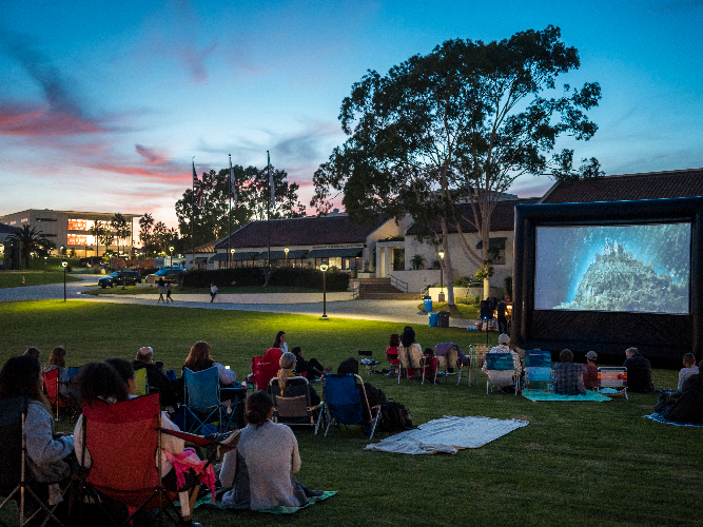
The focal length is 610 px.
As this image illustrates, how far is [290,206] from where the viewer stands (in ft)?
257

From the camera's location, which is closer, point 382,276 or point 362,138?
point 362,138

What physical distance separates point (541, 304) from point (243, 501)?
12887 millimetres

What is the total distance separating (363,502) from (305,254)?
46.2 metres

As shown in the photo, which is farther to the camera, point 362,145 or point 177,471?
point 362,145

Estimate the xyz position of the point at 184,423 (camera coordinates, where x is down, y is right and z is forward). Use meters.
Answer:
(1.83, -1.91, 7.03)

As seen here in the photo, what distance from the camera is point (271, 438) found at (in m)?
4.83

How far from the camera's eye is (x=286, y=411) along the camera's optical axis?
7.54 meters

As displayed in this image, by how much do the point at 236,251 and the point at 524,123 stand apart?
3551 cm

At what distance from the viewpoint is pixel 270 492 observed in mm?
4841

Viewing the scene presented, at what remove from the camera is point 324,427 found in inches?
323

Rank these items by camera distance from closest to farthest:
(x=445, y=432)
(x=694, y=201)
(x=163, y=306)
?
(x=445, y=432), (x=694, y=201), (x=163, y=306)

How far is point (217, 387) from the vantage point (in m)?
7.17

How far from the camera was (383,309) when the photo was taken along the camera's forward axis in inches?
1264

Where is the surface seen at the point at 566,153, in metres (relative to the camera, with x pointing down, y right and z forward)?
(-4.74, 9.27, 26.18)

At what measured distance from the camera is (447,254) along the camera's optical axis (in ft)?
99.9

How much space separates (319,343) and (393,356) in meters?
6.68

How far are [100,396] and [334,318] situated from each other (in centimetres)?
2304

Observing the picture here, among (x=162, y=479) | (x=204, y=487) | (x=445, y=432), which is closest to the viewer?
(x=162, y=479)

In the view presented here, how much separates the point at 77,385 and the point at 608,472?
4.89 m

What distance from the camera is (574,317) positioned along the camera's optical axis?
15.8m

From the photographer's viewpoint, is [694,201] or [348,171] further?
[348,171]

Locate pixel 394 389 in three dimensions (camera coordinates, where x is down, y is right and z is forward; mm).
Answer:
(2323, 798, 11248)
